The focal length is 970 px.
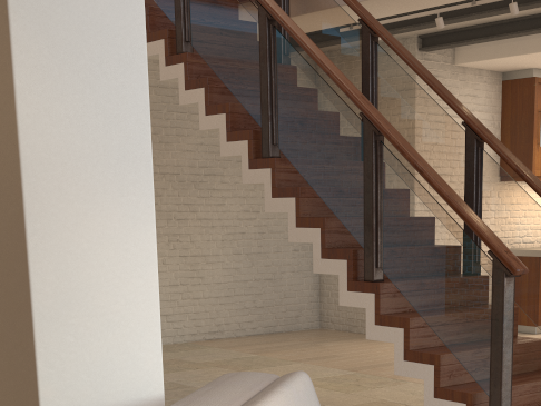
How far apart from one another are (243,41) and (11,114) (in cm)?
396

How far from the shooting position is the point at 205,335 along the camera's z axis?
10392mm

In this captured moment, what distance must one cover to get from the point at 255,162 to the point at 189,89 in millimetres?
934

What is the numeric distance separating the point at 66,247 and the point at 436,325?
2.86 m

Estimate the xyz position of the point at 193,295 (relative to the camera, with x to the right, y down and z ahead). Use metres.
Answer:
(-0.81, 0.96, 10.32)

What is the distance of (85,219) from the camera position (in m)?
3.20

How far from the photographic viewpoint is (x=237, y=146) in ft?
22.8

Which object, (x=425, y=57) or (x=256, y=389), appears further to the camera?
(x=425, y=57)

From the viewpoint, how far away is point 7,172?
3161 mm

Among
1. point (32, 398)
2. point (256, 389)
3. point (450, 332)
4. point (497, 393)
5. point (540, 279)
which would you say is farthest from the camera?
point (540, 279)

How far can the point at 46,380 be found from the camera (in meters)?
3.10

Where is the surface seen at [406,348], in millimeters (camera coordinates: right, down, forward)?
(789, 830, 5611)

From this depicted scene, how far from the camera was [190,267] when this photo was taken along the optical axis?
10.3m

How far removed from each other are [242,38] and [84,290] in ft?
13.2

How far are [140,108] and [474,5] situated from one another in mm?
4968

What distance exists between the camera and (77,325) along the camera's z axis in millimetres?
3166

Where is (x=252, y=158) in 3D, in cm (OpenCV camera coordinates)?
(-12, -28, 681)

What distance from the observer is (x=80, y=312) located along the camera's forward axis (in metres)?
3.17

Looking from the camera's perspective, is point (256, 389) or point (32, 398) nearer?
point (32, 398)

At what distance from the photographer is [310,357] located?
9024mm

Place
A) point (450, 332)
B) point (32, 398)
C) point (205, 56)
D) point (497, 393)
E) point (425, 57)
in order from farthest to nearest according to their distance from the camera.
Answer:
1. point (425, 57)
2. point (205, 56)
3. point (450, 332)
4. point (497, 393)
5. point (32, 398)

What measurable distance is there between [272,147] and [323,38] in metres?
1.36

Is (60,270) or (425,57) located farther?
(425,57)
